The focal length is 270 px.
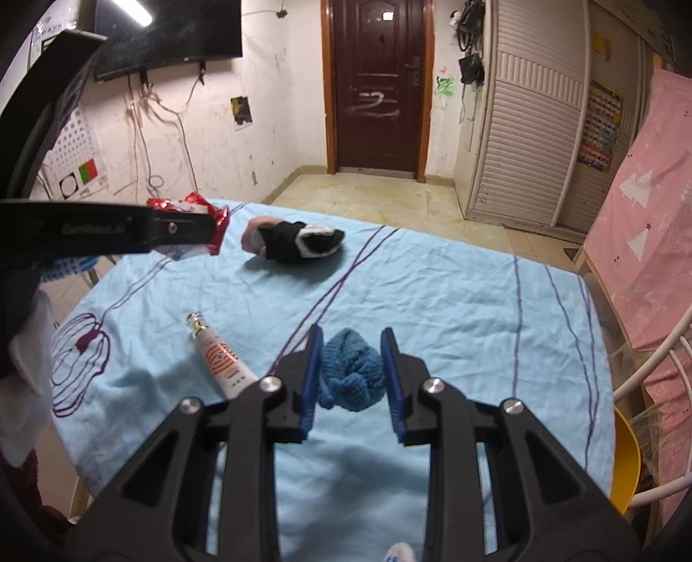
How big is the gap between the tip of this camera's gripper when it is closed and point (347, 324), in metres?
0.078

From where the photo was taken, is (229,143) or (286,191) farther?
(286,191)

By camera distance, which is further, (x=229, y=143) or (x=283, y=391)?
(x=229, y=143)

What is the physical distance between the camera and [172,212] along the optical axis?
116mm

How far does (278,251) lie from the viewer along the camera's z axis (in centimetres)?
24.4

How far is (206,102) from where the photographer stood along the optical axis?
1.039 metres

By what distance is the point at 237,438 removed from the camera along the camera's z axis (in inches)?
2.13

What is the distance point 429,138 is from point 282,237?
2.231m

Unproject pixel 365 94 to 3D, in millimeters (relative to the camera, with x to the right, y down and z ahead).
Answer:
(128, -1520, 1905)

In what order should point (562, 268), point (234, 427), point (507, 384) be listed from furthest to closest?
point (562, 268) > point (507, 384) > point (234, 427)

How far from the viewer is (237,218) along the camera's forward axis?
1.093 ft

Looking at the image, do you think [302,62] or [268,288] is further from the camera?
[302,62]

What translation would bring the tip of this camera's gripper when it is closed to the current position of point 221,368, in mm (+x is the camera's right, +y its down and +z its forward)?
(-92, 31, 33)

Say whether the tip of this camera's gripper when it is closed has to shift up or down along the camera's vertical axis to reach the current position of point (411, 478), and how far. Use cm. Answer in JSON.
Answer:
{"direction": "down", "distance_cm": 8.1}

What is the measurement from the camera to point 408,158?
220.8 cm

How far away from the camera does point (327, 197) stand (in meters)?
2.044

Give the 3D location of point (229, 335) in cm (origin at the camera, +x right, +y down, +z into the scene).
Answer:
(-9.8, 5.1, 19.6)

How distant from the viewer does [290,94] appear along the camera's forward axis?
191.4 centimetres

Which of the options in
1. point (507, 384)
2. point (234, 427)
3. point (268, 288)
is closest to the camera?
point (234, 427)

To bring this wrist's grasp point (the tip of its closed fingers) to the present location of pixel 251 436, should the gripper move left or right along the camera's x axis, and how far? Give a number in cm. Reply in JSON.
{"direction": "left", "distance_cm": 2.7}

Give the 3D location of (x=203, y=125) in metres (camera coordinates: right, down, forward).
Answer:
(-0.764, -0.767, 1.079)

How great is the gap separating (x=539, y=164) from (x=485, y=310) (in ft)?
5.899

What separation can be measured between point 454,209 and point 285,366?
2051 mm

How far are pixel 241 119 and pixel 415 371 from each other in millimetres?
1793

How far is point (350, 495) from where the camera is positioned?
0.110 m

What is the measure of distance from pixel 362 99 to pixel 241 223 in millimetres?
2168

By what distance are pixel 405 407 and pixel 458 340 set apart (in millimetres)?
138
